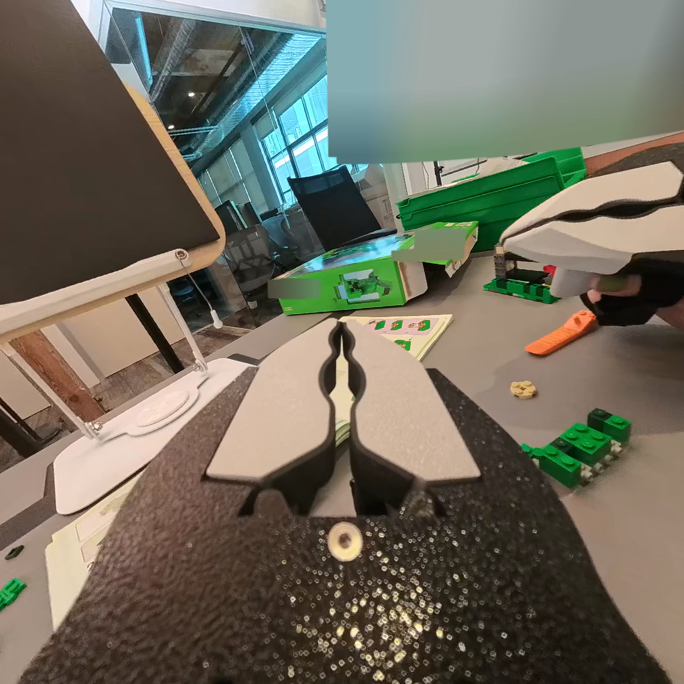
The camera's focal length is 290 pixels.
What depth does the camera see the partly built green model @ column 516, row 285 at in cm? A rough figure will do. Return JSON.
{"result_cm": 34}
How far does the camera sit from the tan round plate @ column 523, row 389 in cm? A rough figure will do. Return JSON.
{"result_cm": 21}
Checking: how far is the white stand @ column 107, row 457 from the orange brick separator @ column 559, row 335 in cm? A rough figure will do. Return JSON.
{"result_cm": 46}
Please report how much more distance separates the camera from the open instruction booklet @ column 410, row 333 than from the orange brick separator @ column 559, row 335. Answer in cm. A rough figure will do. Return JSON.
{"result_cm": 10}
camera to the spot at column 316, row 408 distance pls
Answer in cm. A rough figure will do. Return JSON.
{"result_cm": 8}
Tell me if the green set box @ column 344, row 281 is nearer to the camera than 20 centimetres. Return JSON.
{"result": false}
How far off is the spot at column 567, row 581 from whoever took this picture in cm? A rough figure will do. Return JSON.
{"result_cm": 5}
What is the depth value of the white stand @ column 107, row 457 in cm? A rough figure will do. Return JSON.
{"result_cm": 30}
